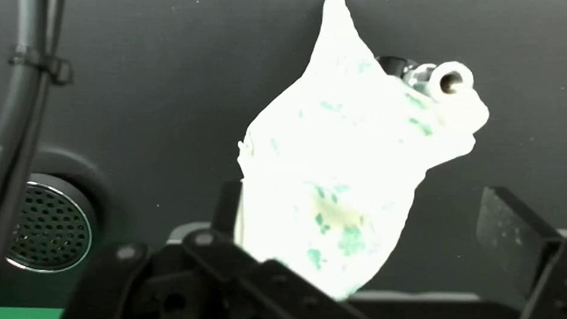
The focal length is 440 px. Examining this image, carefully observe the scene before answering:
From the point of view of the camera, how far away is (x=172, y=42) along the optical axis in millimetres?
321

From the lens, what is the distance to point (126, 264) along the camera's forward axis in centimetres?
10.3

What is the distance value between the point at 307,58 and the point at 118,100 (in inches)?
5.92

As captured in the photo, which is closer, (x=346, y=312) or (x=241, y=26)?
(x=346, y=312)

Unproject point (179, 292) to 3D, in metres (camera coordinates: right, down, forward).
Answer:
(-0.027, 0.034, 0.114)

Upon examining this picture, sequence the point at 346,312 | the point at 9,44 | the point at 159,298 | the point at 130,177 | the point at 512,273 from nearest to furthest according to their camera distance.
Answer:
the point at 346,312 < the point at 159,298 < the point at 512,273 < the point at 9,44 < the point at 130,177

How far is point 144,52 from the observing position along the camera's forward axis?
1.062 ft

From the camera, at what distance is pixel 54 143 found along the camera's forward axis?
1.166ft

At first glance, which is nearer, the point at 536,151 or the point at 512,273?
the point at 512,273

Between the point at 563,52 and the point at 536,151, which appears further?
the point at 536,151

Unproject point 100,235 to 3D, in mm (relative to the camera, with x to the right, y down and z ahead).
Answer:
(-166, 68, 399)

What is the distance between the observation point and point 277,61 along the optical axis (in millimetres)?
330

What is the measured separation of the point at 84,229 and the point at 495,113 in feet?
1.17

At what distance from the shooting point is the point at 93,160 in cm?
36.3

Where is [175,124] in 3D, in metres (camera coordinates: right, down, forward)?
(-0.086, -0.028, 0.351)

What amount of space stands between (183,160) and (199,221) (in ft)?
0.20

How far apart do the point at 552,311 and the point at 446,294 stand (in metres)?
0.40

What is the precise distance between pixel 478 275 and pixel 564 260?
36.6 cm

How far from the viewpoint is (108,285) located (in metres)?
0.10

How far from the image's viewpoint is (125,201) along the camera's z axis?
0.38m

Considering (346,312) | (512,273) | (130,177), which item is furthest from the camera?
(130,177)

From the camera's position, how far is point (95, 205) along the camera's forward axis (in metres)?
0.38

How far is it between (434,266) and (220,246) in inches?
14.37
